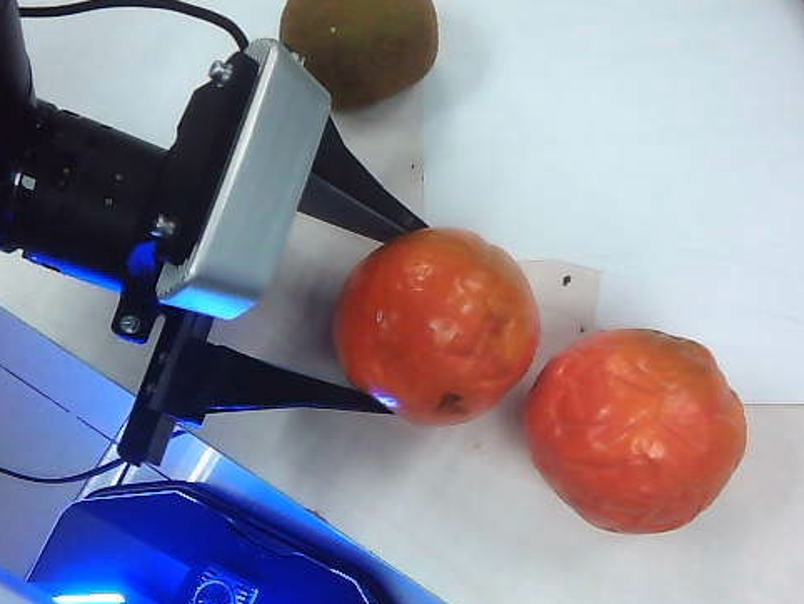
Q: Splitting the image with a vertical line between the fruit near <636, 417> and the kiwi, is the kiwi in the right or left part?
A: left
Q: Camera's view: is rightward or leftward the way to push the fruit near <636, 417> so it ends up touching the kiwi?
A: leftward
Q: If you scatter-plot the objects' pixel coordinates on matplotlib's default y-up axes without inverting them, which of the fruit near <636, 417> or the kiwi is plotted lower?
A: the kiwi
